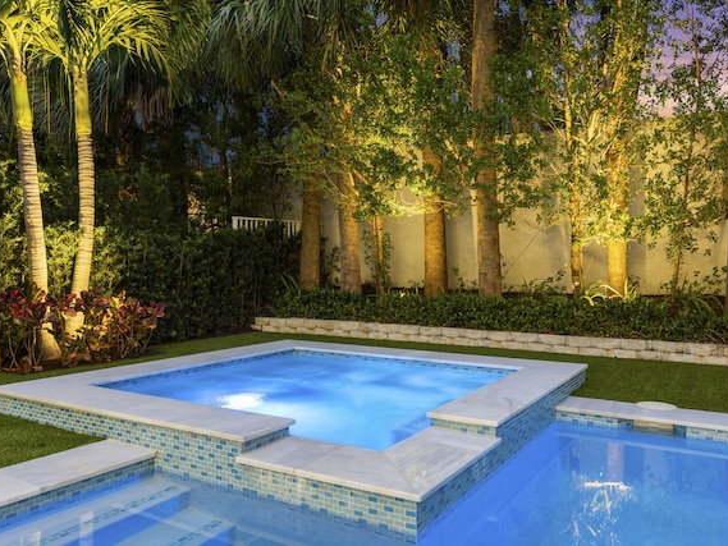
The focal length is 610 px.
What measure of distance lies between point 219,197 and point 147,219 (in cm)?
244

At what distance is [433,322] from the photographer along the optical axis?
10511 millimetres

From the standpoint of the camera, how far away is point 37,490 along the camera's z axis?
379 cm

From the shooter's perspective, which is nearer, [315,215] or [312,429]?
[312,429]

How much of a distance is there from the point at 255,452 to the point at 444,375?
3818 millimetres

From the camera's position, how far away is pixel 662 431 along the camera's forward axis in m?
5.48

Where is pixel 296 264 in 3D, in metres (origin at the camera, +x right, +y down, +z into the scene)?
(-1.53, -0.20, 13.72)

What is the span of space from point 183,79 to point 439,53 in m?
4.95

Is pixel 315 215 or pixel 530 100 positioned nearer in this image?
pixel 530 100

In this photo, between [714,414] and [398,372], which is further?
[398,372]

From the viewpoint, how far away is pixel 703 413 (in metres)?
5.55

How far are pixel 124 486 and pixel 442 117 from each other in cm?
728

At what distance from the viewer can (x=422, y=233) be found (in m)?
13.6

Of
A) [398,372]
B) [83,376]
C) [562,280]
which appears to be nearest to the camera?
[83,376]

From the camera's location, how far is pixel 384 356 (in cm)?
839

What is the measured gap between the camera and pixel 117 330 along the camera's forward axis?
8.66m

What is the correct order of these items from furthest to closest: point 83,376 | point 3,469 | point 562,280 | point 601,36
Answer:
point 562,280 > point 601,36 > point 83,376 > point 3,469

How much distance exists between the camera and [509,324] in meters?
9.82

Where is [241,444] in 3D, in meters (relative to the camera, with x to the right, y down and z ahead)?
(-0.88, 1.23, 4.35)

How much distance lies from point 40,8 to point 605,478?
805 centimetres

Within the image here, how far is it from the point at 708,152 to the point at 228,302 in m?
8.95

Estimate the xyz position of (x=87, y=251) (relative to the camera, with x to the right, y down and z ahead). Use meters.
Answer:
(-3.91, -0.31, 8.66)

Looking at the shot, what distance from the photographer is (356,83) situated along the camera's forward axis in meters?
11.4
